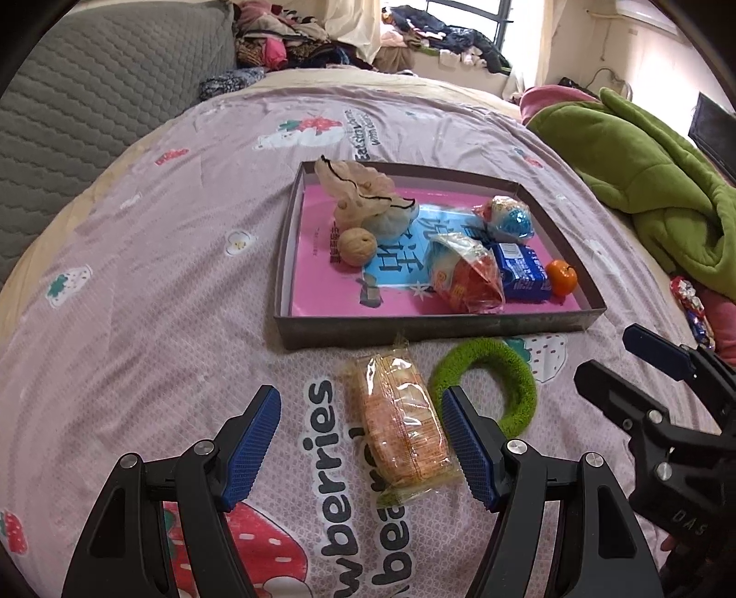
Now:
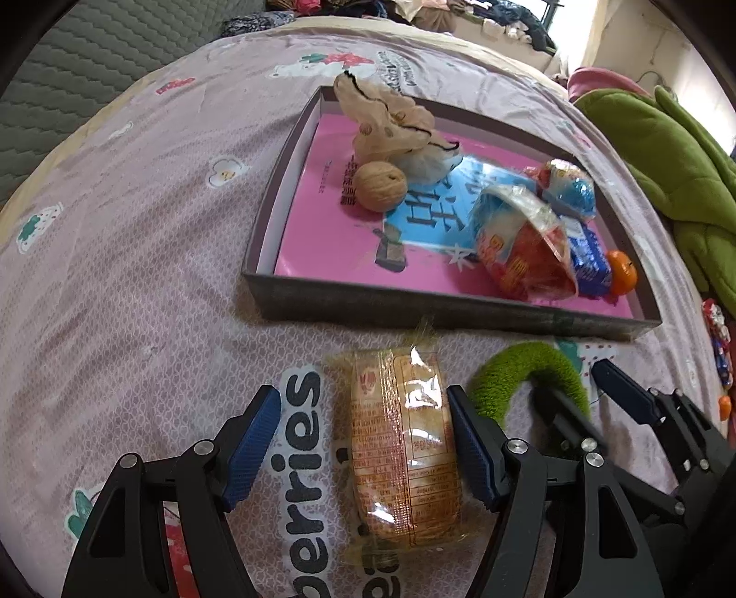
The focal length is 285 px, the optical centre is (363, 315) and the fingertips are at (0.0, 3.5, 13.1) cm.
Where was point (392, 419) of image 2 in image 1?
[388, 395]
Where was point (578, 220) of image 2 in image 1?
[516, 243]
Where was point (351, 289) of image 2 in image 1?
[346, 321]
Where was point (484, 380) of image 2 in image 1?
[443, 369]
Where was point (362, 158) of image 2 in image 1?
[341, 225]
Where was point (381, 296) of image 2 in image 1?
[366, 323]
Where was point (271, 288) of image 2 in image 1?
[291, 326]
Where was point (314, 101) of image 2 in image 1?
[299, 177]
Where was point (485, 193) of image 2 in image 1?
[432, 241]
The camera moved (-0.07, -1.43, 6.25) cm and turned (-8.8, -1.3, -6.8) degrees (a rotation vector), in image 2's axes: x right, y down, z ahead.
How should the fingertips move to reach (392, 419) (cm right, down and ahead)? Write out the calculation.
Match in image 1: (388, 395)
Lens distortion: small
With the camera's turn undone = (388, 395) rotated by (8.8, 1.3, 6.8) degrees = (387, 352)
Disparity in y = 352 − 419 = -67 px
Pixels from centre = 352 − 315 = 37 px
Depth = (focal length × move down − pixels from centre × move ahead) / disparity = (285 × (-1.43) − 37 × 6.25) / (-67) = (-407.55 − 231.25) / (-67) = -638.8 / (-67) = 9.5 cm
Right of the camera ≈ 1.0 cm
Down from the camera ≈ 3.7 cm
Offset = (right, down, depth) − fingertips = (1.0, 3.7, 9.5) − (0.0, 3.5, 13.1) = (1.0, 0.2, -3.6) cm
Between the fingers? maybe
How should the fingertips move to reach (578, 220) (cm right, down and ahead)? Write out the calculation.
Match in image 1: (516, 243)
Lens distortion: too large to triangulate
Depth ≈ 16.5 cm
Right of the camera ≈ 16.7 cm
Down from the camera ≈ -7.4 cm
Offset = (right, down, depth) − fingertips = (16.7, -7.4, 16.5) − (0.0, 3.5, 13.1) = (16.7, -10.9, 3.4) cm
Between the fingers? no
